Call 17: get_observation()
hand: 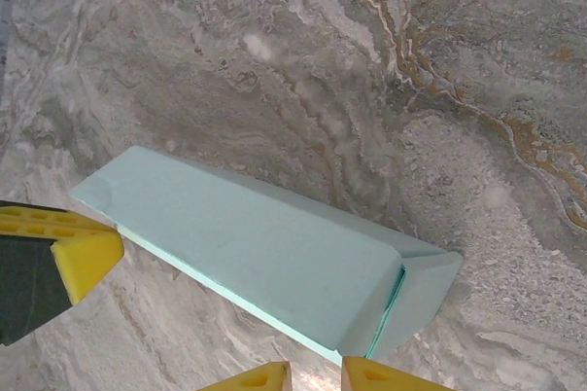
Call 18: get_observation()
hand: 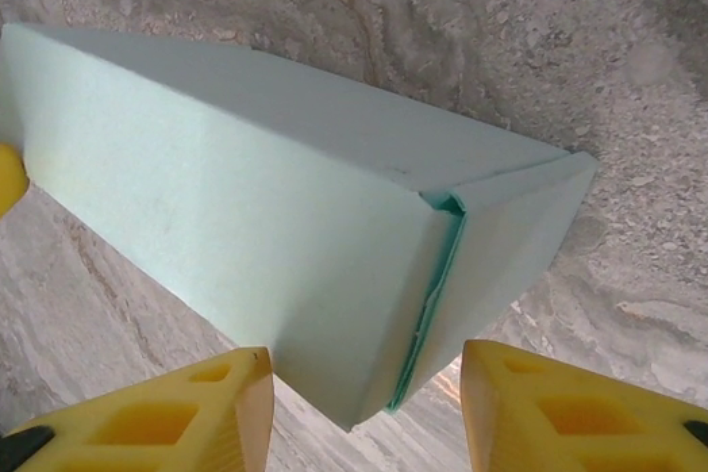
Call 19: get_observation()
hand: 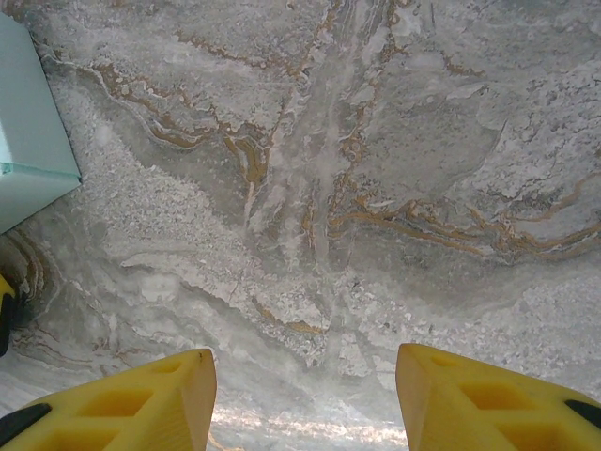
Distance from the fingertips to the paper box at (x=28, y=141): 18.6 cm.
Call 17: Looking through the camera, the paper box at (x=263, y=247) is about 13.3 cm away.
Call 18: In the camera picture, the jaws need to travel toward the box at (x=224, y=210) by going up.
